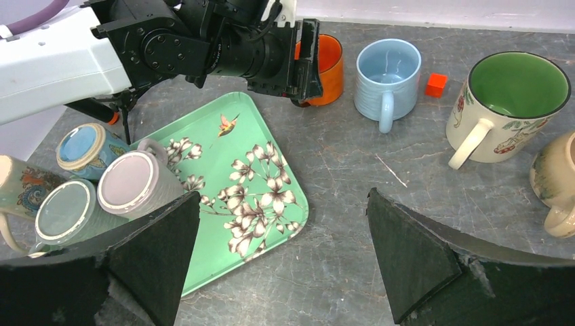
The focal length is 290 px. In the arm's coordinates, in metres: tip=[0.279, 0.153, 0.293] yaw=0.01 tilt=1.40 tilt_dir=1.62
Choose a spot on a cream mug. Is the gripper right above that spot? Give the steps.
Cream mug: at (552, 172)
Where the gripper would land: (331, 276)
Offset right in the image ≈ 0.259 m
Offset up in the image ≈ 0.092 m
Image right, in the arm's axes = (cos(yaw), sin(yaw)) = (cos(0.01), sin(0.01)) = (1.000, 0.010)
Image up, in the arm's axes = (-sin(yaw), cos(yaw)) = (-0.010, 1.000)
Move = offset right × image right + offset up × image up = 0.259 × (1.000, 0.010) + 0.092 × (-0.010, 1.000) = (0.258, 0.095) m
New position = tip + move = (0.279, 0.153) + (0.258, 0.095) = (0.537, 0.248) m
Distance to move = √(0.258² + 0.095²) = 0.275 m
Lined up (within 0.02 m)? 0.275 ≥ 0.02, so no
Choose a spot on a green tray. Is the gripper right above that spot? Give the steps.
Green tray: at (212, 147)
Where the gripper would land: (331, 276)
Offset right in the image ≈ -0.197 m
Offset up in the image ≈ 0.223 m
Image right, in the arm's axes = (cos(yaw), sin(yaw)) = (cos(0.01), sin(0.01)) = (1.000, 0.010)
Image up, in the arm's axes = (-sin(yaw), cos(yaw)) = (-0.010, 1.000)
Move = offset right × image right + offset up × image up = -0.197 × (1.000, 0.010) + 0.223 × (-0.010, 1.000) = (-0.199, 0.221) m
New position = tip + move = (0.279, 0.153) + (-0.199, 0.221) = (0.080, 0.374) m
Distance to move = √((-0.199)² + 0.221²) = 0.297 m
Lined up (within 0.02 m)? 0.297 ≥ 0.02, so no
